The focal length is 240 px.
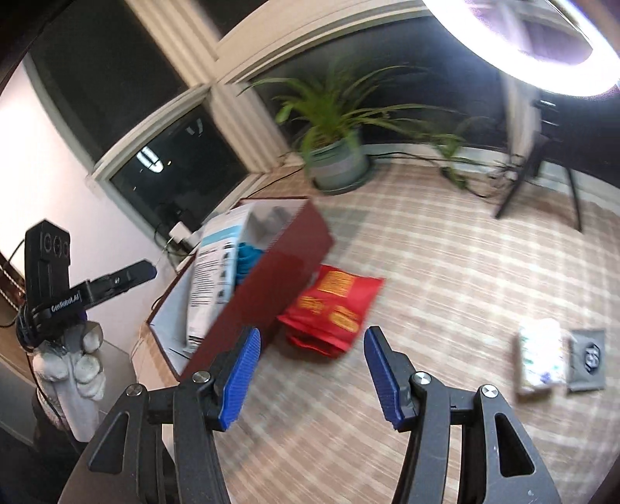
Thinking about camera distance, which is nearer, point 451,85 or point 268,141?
point 451,85

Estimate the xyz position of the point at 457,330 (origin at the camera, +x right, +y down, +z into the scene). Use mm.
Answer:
(167, 70, 230)

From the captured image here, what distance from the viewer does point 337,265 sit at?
1.216 ft

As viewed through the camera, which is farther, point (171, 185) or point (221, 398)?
point (171, 185)

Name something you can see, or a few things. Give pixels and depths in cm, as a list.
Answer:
- dark red box (271,279): 31.3 cm

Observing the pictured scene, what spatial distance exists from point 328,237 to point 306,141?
161 mm

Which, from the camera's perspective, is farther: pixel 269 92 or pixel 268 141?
pixel 268 141

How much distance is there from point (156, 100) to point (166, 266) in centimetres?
48.3

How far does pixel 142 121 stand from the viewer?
1.379 feet

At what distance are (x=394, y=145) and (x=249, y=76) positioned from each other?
16.87 inches

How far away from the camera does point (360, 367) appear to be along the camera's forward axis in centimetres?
26.0

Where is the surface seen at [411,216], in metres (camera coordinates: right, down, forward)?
(0.166, -0.088, 0.364)

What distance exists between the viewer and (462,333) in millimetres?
226

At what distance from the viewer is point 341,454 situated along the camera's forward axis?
201 mm

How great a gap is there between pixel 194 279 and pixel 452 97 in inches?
22.65

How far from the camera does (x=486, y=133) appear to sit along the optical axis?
31.7 centimetres

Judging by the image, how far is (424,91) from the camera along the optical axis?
1.068 ft

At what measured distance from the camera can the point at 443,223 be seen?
32.6 cm
